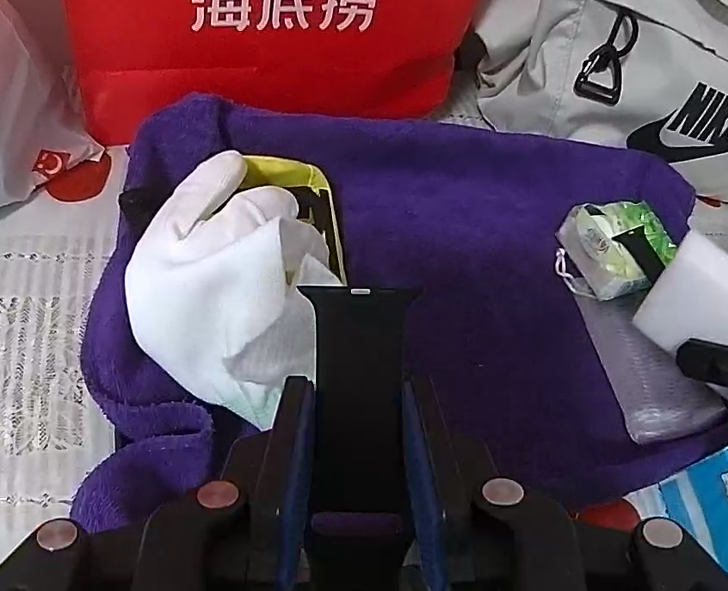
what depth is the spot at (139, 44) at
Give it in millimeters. 233
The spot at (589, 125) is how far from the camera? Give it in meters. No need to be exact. 0.32
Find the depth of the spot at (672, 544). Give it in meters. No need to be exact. 0.07
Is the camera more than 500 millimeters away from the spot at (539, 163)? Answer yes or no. No
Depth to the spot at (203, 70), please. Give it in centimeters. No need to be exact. 26
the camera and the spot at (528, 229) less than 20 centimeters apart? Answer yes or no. No
